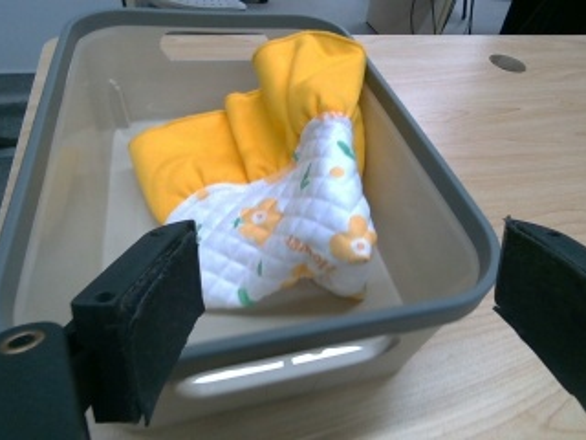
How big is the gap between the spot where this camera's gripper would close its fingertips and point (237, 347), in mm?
46

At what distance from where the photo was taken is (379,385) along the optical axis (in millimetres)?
210

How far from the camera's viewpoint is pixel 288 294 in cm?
23.5

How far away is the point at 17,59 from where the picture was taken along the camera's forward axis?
1350mm

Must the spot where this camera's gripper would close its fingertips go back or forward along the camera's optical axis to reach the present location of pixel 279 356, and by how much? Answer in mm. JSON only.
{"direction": "forward", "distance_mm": 19}

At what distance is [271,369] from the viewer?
159 millimetres

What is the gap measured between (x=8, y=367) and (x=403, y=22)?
1649mm

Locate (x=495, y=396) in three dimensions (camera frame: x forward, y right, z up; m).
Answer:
(0.211, 0.110, -0.096)

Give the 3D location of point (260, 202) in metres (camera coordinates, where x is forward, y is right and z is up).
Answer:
(0.237, -0.019, 0.010)

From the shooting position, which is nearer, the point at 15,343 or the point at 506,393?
the point at 15,343

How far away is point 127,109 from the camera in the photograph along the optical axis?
328 millimetres

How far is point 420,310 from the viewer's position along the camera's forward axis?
138 mm

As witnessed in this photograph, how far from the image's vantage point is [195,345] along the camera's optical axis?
123 mm

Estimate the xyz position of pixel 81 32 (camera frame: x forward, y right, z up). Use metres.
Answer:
(0.273, -0.143, 0.127)

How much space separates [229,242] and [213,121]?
10.6cm

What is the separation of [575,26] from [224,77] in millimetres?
1053

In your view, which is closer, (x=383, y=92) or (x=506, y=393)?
(x=506, y=393)

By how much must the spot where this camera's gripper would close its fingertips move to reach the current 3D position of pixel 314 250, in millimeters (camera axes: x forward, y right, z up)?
(77, -4, -7)

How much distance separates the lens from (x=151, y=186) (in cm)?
25.3

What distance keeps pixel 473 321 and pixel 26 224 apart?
24.0 centimetres

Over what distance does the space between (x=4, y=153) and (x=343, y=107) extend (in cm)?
131.3

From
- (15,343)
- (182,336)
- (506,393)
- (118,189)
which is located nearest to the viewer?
(15,343)

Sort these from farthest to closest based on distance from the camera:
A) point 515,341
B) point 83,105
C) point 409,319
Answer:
point 83,105, point 515,341, point 409,319

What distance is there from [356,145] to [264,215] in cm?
8.3

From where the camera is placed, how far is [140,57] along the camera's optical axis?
12.13 inches

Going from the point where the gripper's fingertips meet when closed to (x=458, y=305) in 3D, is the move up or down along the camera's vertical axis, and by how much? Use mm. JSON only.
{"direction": "down", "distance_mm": 24}
